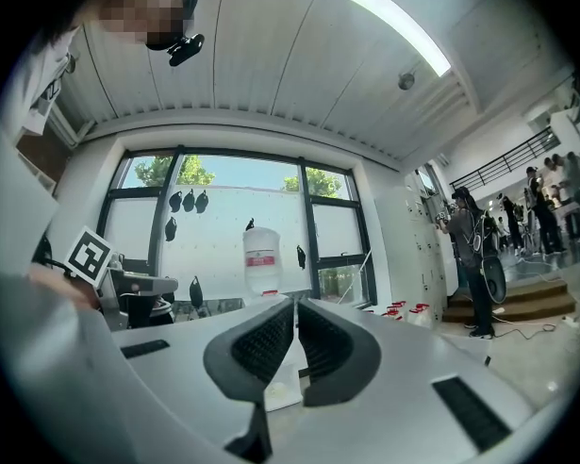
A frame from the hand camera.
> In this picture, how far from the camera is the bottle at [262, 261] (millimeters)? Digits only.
907
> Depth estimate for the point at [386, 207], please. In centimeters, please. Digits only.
166.1
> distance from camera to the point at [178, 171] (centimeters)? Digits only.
150.4
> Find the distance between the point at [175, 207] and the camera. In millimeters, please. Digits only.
1369
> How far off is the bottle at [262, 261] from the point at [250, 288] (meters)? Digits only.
0.200
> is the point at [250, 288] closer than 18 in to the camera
No.
